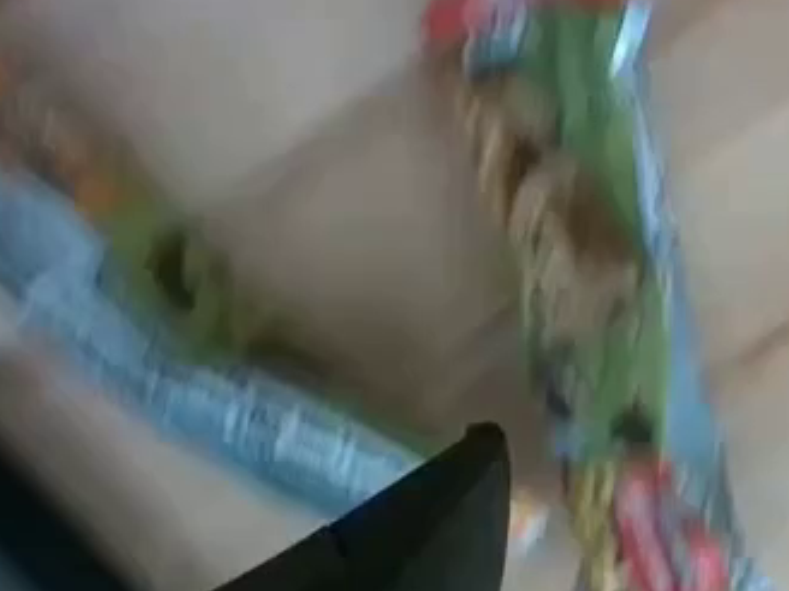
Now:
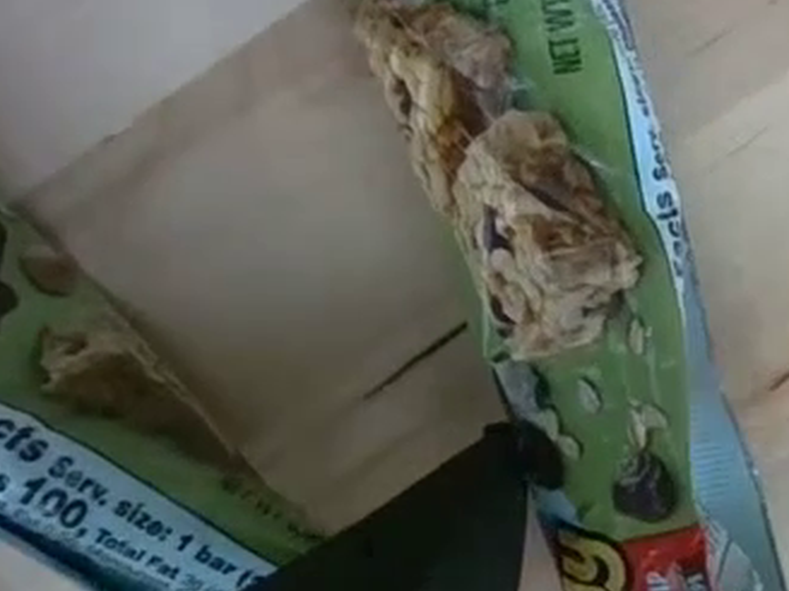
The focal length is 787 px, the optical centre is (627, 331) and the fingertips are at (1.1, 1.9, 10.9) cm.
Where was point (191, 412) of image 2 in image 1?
[329, 355]
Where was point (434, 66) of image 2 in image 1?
[501, 125]
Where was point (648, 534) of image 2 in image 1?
[632, 463]
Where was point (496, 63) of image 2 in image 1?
[547, 126]
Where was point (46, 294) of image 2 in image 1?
[217, 285]
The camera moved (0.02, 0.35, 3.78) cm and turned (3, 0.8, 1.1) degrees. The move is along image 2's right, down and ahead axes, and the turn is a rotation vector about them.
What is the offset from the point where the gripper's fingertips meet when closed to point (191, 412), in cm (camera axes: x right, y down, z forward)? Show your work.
Same point in image 1: (329, 355)
Lens distortion: small
Without the rotation = (329, 355) rotated by (-3, -0.8, -1.1) degrees = (316, 402)
Parallax in x = 316 - 191 = 125 px
Pixels from centre = 316 - 627 = -311 px
Depth = (focal length * move right - pixels from centre * move ahead) / parallax = (787 * 0.02 - (-311) * 3.78) / 125 = (15.74 - (-1175.58)) / 125 = 1191.32 / 125 = 9.5 cm
Right of the camera = (x - centre x) * depth / focal length = (191 - 627) * 9.5 / 787 = -5.3 cm
Down from the camera = (y - centre y) * depth / focal length = (412 - 331) * 9.5 / 787 = 1.0 cm
Offset = (right, down, depth) - fingertips = (-5.3, 1.0, 9.5) - (1.1, 1.9, 10.9) = (-6.4, -0.9, -1.4) cm
Would closing now pinch that exact spot? no
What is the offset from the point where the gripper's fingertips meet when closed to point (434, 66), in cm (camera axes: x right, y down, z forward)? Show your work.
Same point in image 1: (501, 125)
Lens distortion: small
Without the rotation = (501, 125) rotated by (-3, -0.8, -1.1) degrees = (488, 171)
Parallax in y = 171 - 66 = 105 px
Pixels from centre = 171 - 331 = -160 px
Depth = (focal length * move down - pixels from centre * move ahead) / parallax = (787 * 0.35 - (-160) * 3.78) / 105 = (275.45 - (-604.8)) / 105 = 880.25 / 105 = 8.4 cm
Right of the camera = (x - centre x) * depth / focal length = (434 - 627) * 8.4 / 787 = -2.1 cm
Down from the camera = (y - centre y) * depth / focal length = (66 - 331) * 8.4 / 787 = -2.8 cm
Offset = (right, down, depth) - fingertips = (-2.1, -2.8, 8.4) - (1.1, 1.9, 10.9) = (-3.2, -4.7, -2.5) cm
Would closing now pinch that exact spot? no
